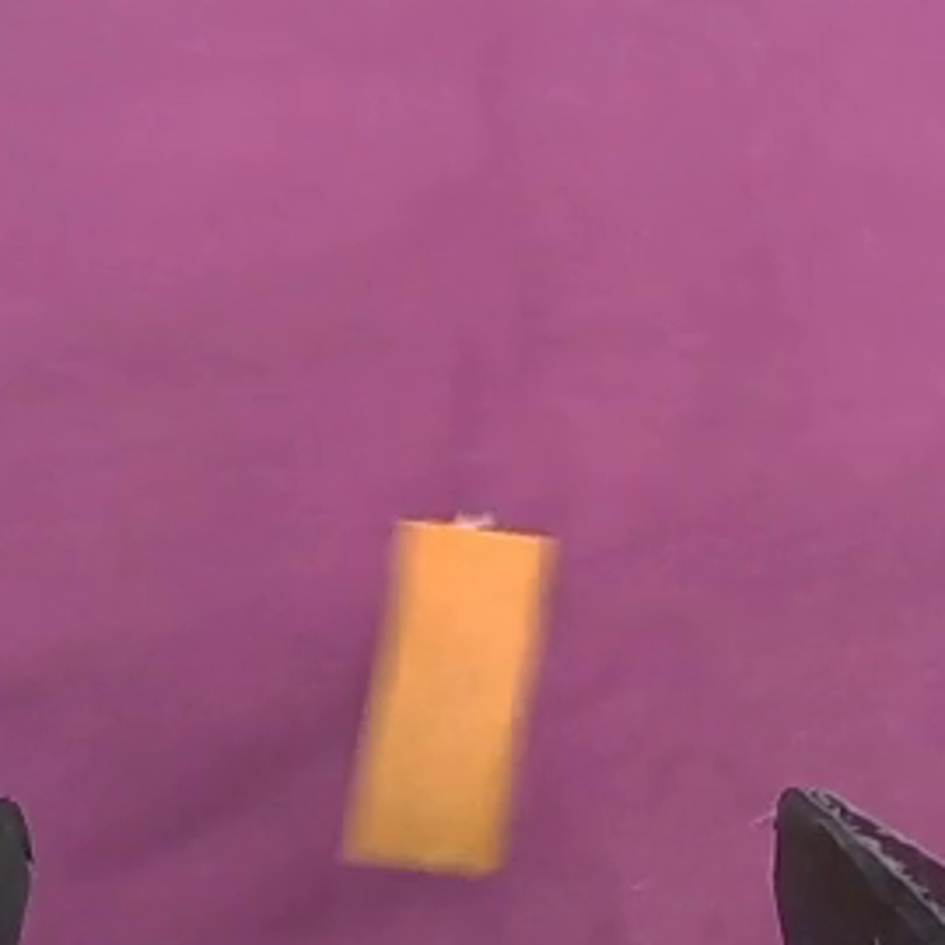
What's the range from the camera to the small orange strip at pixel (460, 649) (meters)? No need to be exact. Somewhere near 0.23 m.
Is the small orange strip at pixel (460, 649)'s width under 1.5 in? yes
